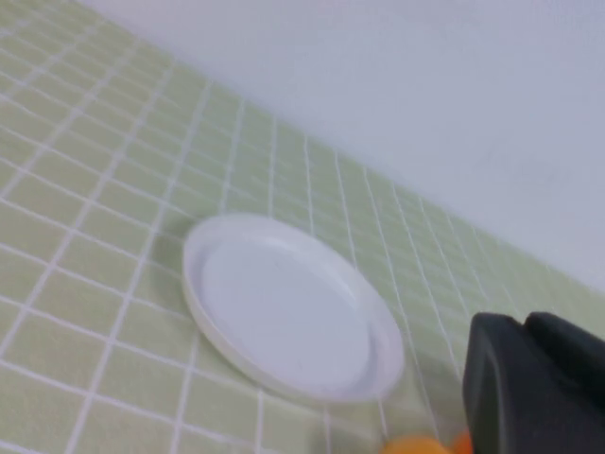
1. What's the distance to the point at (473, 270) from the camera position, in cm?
It's 71.9 cm away.
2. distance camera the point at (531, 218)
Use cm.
Its depth is about 86.2 cm.
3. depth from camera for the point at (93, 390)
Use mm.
The depth is 296 mm.
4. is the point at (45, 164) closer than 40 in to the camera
yes
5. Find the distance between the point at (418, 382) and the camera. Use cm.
Its depth is about 45.4 cm.
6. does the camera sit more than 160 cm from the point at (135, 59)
no
